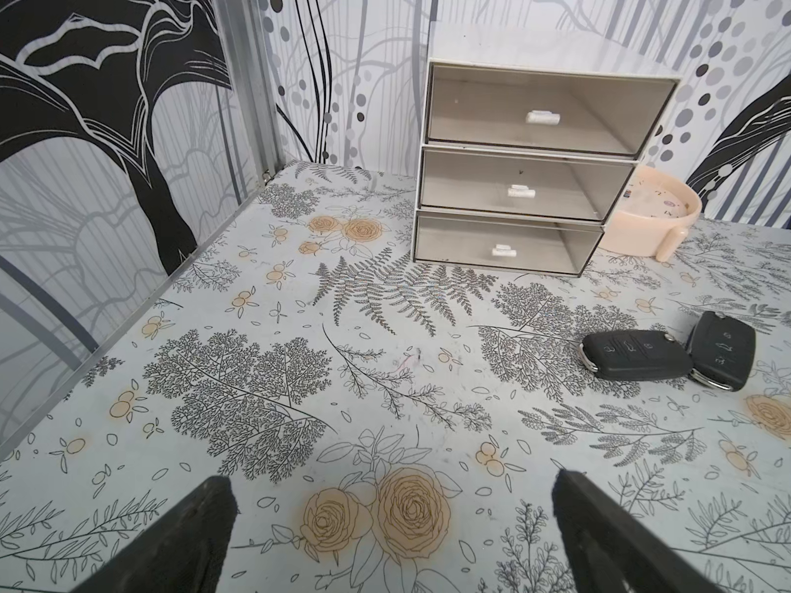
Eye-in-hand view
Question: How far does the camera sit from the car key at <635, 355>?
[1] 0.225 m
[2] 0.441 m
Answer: 1

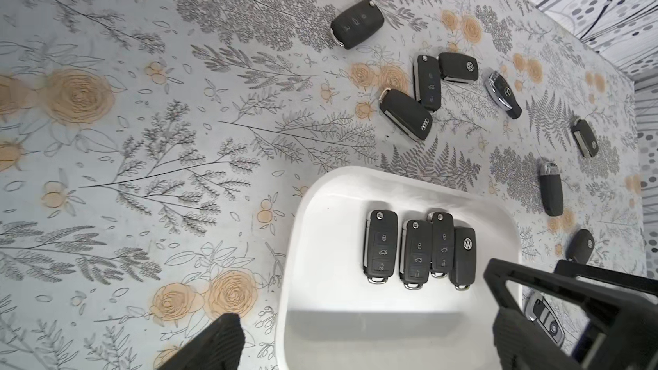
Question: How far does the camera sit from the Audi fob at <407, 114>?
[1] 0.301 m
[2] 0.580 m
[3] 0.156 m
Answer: 1

